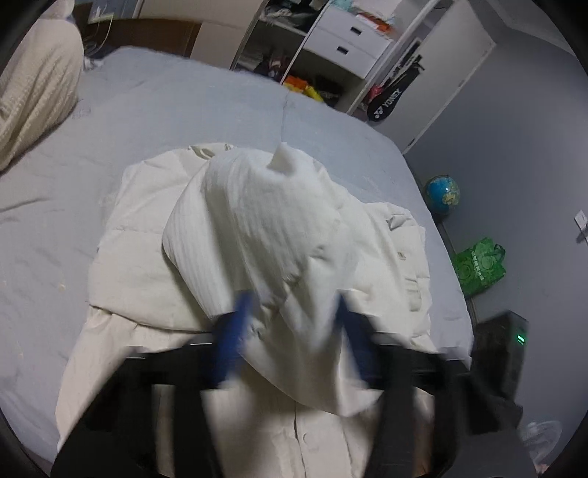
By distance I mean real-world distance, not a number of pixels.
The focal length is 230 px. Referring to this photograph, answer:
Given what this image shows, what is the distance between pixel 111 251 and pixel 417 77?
2.256m

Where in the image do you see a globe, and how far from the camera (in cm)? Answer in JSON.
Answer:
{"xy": [442, 193], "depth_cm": 132.0}

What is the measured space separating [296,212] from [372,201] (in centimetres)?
47.7

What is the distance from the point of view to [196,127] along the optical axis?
1.412 ft

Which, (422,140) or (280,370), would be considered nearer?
(280,370)

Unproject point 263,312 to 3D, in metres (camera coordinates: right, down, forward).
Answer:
(-0.022, 0.050, 0.151)

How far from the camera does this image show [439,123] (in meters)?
1.707

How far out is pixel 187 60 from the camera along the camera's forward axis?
26.13 inches

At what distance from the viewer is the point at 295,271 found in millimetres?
138

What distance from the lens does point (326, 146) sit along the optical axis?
2.115ft

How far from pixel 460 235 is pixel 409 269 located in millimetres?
1495

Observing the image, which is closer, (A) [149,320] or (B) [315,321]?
(B) [315,321]

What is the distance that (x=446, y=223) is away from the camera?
1.555m

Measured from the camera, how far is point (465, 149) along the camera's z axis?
56.21 inches

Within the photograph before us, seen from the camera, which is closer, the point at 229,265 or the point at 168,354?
the point at 168,354

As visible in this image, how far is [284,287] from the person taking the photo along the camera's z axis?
141 millimetres

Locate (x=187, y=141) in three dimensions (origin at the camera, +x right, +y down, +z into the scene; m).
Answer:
(-0.216, -0.202, 0.392)

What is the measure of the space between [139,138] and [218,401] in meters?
0.462
